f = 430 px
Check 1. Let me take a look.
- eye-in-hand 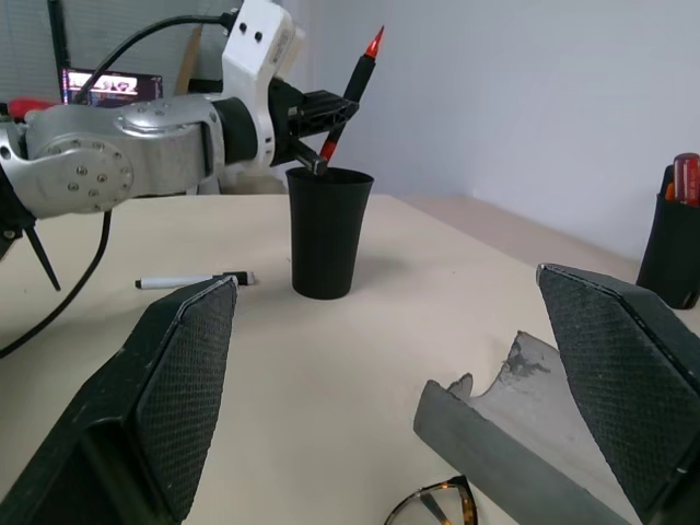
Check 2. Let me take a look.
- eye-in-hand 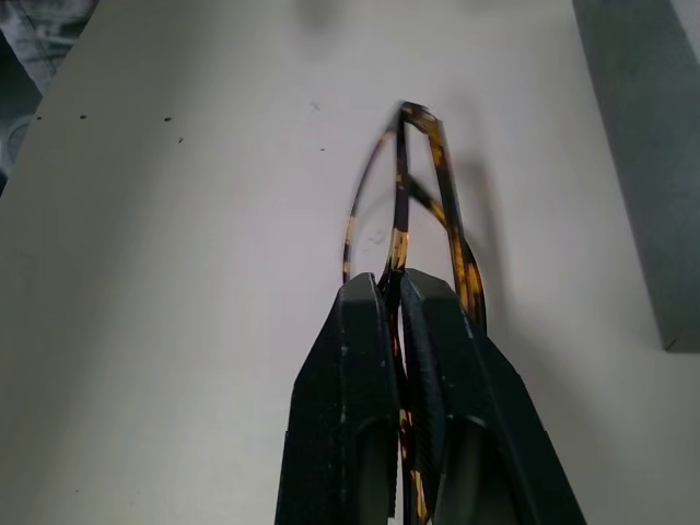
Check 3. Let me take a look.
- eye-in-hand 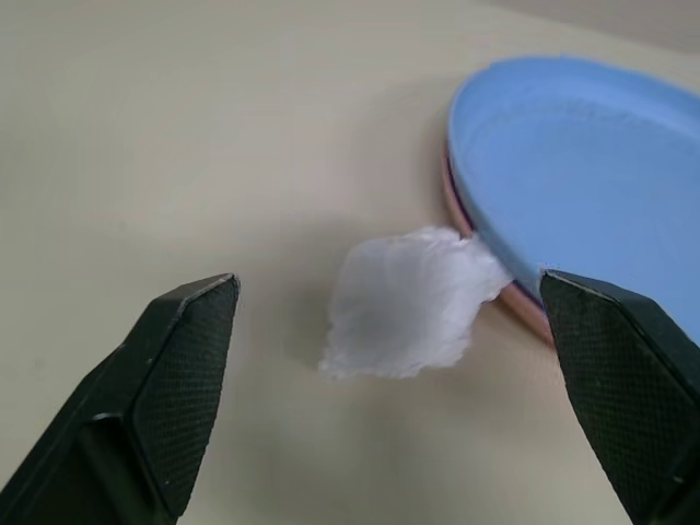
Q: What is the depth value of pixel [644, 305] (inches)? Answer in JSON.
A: {"value_in": 3}
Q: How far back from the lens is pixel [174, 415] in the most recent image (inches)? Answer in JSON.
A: {"value_in": 3}
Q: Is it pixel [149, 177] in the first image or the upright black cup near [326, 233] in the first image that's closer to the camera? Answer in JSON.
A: {"value": "pixel [149, 177] in the first image"}
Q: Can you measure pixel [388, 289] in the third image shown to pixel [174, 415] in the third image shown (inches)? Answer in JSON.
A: {"value_in": 3}
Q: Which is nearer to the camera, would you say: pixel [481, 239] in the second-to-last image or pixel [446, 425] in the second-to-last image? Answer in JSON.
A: {"value": "pixel [446, 425] in the second-to-last image"}
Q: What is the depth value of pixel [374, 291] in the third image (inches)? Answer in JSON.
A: {"value_in": 6}
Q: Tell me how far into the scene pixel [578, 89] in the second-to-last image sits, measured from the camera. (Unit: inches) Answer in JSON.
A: {"value_in": 7}
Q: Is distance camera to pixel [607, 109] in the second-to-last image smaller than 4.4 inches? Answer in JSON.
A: {"value": false}
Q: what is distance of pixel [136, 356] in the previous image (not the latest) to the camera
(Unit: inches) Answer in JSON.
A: {"value_in": 5}
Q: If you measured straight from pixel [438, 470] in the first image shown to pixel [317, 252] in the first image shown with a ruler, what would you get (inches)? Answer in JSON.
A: {"value_in": 8}
